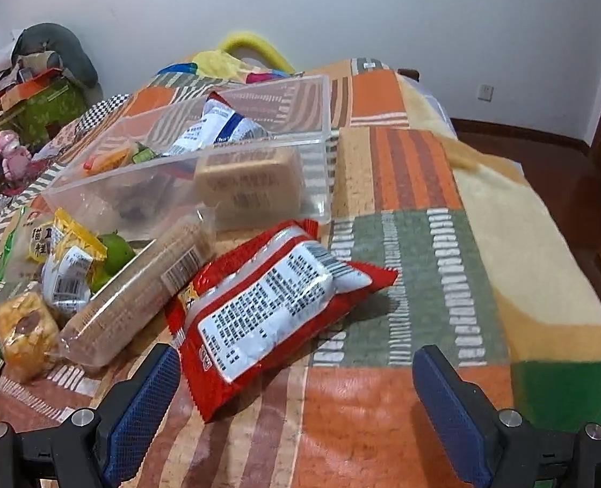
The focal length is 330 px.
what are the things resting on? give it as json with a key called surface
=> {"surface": "patterned patchwork-style cloth"}
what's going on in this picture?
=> a gripper is reaching toward a bunch of packaged snacks lying around a clear plastic box on a patterned cloth.
How much distance separates the camera from the spot at pixel (62, 120)? Tell me briefly.
=> Looks like 129.8 cm.
Range to the red packet at (272, 306)? Tell me briefly.
=> 15.0 cm or so.
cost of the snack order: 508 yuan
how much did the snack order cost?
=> the snack order cost 508 yuan.
Which is at a greater distance from the camera, the spot at pixel (341, 103) or the spot at pixel (147, 26)? Answer in a sentence.
=> My answer is the spot at pixel (147, 26).
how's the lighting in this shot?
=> fairly even indoor light
What is the distance between the camera and the biscuit sleeve at (143, 284)? Answer in a sentence.
=> I'd estimate 17.5 cm.
